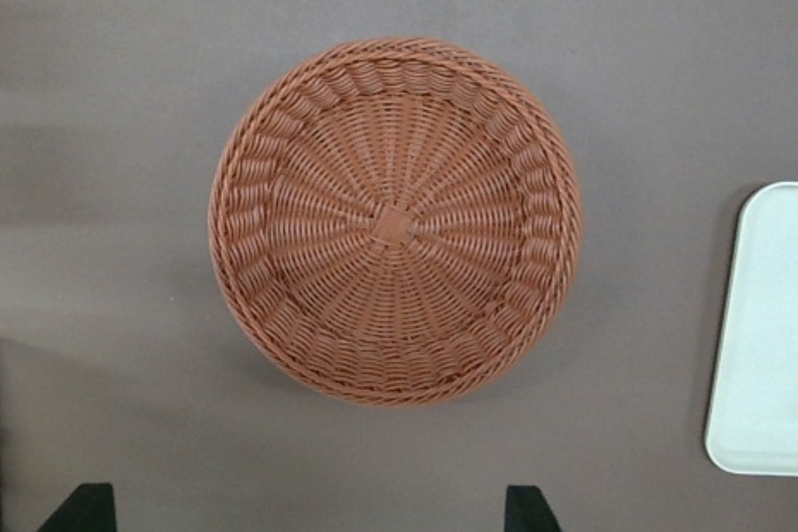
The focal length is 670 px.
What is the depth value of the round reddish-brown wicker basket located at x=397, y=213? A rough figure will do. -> 56 cm
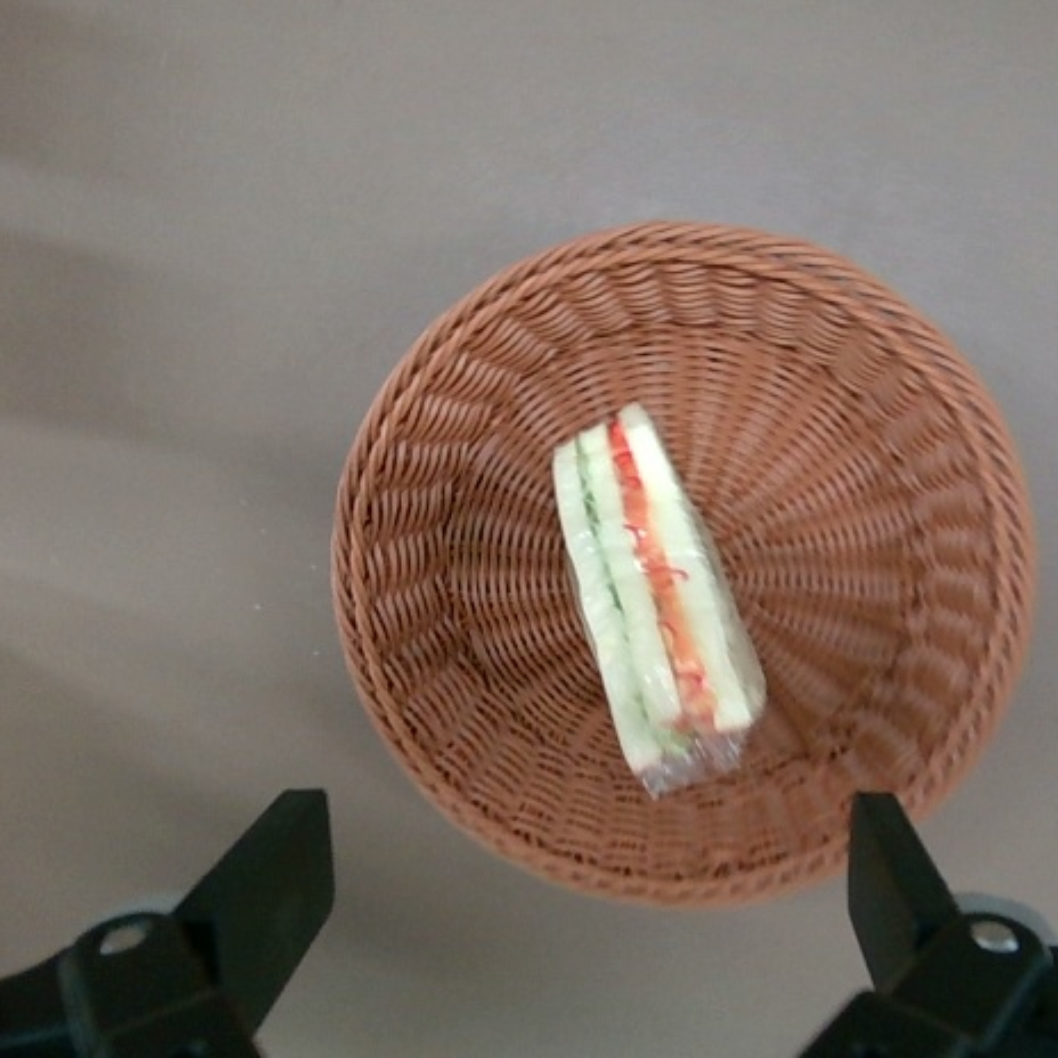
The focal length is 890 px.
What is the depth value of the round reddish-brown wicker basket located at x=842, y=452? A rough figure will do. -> 40 cm
